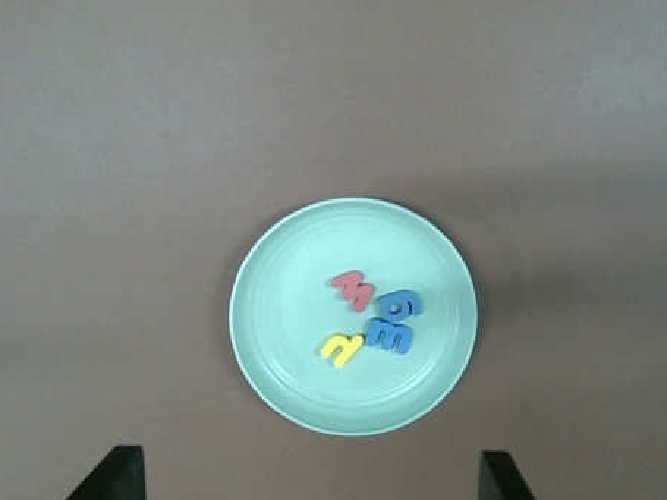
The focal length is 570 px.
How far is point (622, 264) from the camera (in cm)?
48.1
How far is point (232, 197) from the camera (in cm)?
46.2
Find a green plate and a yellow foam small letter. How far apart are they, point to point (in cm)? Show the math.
Green plate: at (288, 310), depth ≈ 47.7 cm
Yellow foam small letter: at (336, 342), depth ≈ 47.9 cm
Gap in the image plane ≈ 4.9 cm
Depth gap = 47.9 − 47.7 = 0.2 cm
Distance = √(gap in the image plane² + depth gap²) = √(4.9² + 0.2²) = 4.9 cm
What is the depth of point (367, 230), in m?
0.463
